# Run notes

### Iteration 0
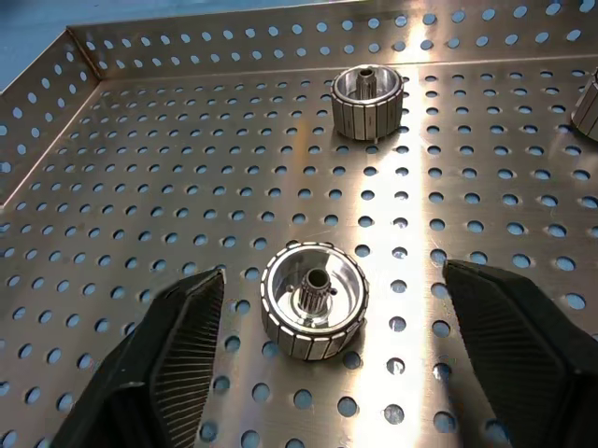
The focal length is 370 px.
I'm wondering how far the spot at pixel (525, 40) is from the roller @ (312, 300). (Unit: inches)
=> 7.8 inches or so.
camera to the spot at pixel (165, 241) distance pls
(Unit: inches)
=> 7.0 inches, roughly.
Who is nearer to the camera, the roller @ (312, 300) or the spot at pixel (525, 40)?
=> Closer: the roller @ (312, 300)
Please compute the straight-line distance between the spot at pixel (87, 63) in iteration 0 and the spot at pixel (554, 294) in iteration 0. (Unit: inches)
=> That's roughly 12.7 inches.

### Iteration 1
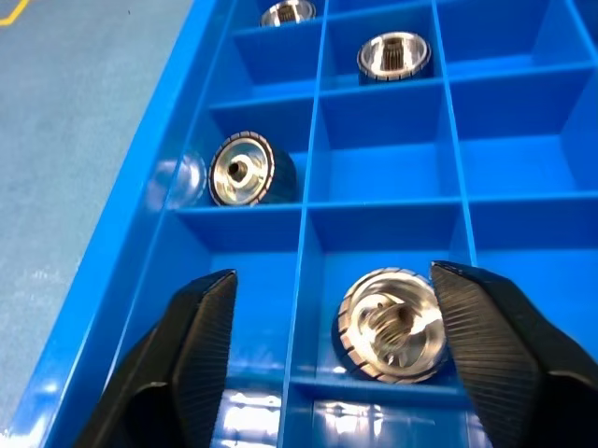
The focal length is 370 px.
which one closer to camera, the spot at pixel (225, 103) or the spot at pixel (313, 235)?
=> The spot at pixel (313, 235) is closer.
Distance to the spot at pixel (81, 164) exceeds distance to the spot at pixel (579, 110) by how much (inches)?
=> The spot at pixel (81, 164) is 3.3 inches farther back.
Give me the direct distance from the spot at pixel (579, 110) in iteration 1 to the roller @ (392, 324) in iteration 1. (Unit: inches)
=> Roughly 4.6 inches.
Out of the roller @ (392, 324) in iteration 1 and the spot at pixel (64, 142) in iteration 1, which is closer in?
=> It's the roller @ (392, 324) in iteration 1.
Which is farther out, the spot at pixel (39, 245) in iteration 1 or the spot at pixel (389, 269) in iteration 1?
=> The more distant is the spot at pixel (39, 245) in iteration 1.
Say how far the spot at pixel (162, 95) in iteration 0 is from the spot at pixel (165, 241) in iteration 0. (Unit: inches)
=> Somewhere around 5.2 inches.
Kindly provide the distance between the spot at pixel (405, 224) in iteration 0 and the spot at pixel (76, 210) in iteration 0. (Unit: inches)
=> Straight line: 6.9 inches.
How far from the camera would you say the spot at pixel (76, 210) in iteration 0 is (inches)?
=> Somewhere near 7.9 inches.
